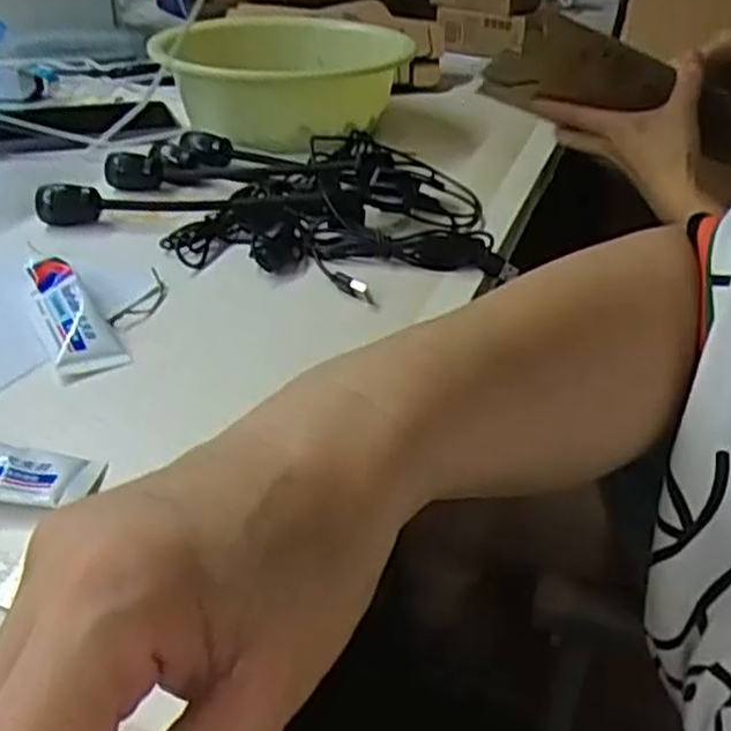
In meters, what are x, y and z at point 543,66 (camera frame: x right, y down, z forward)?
(0.135, -0.228, 0.635)

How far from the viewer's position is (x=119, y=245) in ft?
1.870

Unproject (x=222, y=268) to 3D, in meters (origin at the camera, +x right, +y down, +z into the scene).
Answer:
(-0.095, -0.064, 0.558)

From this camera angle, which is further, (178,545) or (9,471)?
(9,471)

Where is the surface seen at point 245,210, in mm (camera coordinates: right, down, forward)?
(-84, -108, 585)

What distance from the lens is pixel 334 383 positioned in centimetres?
22.2

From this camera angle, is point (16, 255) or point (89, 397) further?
point (16, 255)

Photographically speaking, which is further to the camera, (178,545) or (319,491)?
(319,491)

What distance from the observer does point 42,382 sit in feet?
1.433

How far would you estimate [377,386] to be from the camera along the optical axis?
0.218 m

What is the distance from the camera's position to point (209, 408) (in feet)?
1.481

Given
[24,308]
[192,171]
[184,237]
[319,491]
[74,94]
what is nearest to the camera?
[319,491]

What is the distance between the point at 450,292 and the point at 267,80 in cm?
26.9

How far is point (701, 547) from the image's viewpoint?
0.310 meters

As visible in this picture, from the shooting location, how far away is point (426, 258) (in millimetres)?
555

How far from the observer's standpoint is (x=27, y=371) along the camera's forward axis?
44.2 cm

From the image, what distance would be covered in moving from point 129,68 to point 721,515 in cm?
81.1

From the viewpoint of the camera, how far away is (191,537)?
161 mm

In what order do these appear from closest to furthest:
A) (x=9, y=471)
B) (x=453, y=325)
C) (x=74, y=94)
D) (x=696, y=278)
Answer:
(x=453, y=325) → (x=696, y=278) → (x=9, y=471) → (x=74, y=94)

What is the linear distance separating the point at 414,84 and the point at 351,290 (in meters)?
0.482

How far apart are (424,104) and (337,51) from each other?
10.6 cm

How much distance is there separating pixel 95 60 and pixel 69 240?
48.0 cm

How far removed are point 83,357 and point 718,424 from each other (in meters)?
0.317
